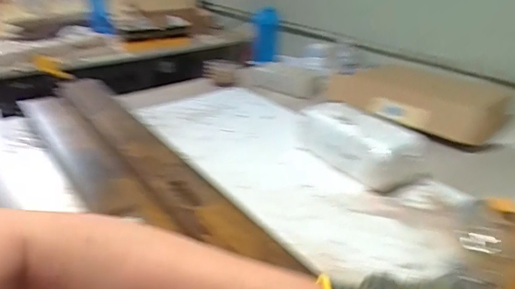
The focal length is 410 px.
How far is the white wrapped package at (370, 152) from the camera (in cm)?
86.6
